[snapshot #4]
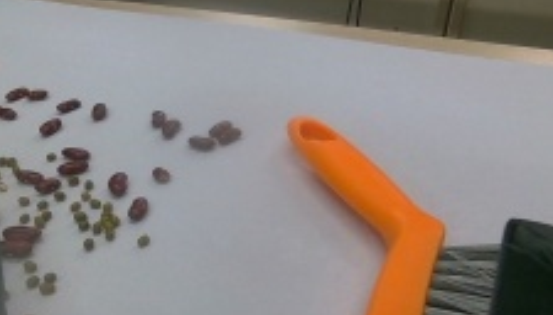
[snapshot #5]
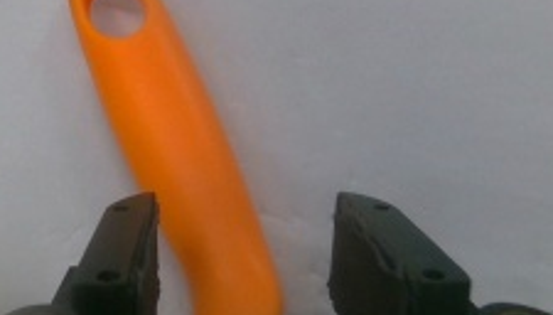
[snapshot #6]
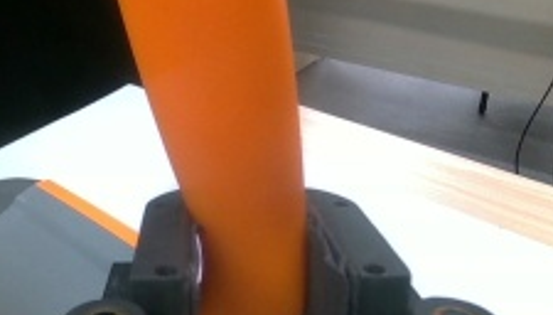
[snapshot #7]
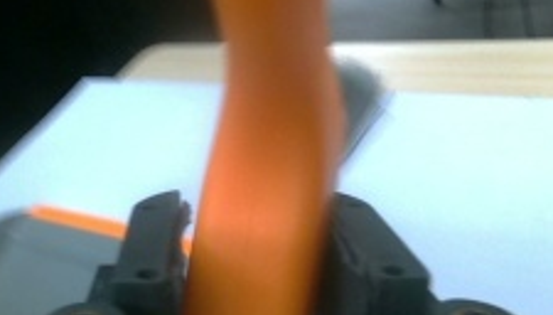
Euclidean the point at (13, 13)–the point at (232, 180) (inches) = 41
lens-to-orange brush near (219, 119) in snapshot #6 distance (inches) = 3
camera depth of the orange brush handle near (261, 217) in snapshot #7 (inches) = 3
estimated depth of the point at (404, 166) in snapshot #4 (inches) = 11
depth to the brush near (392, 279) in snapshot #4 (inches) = 7
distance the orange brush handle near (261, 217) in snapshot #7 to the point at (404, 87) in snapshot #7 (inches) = 14
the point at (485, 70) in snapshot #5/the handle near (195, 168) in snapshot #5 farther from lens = point at (485, 70) in snapshot #5
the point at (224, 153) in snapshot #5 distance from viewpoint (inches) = 5
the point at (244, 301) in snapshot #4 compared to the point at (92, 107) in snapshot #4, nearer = point at (244, 301) in snapshot #4
